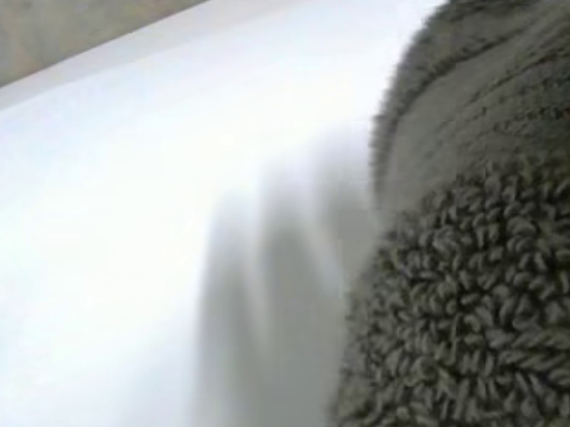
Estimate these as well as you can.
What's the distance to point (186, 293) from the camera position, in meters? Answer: 0.254 metres.
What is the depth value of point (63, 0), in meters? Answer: 0.667 metres.
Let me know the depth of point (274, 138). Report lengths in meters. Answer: 0.330 metres.
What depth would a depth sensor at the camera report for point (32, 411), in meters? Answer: 0.238 metres.
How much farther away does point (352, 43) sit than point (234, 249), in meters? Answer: 0.130 metres.
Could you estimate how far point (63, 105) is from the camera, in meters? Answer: 0.544 metres.
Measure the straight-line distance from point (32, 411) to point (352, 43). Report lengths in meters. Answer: 0.246 metres.
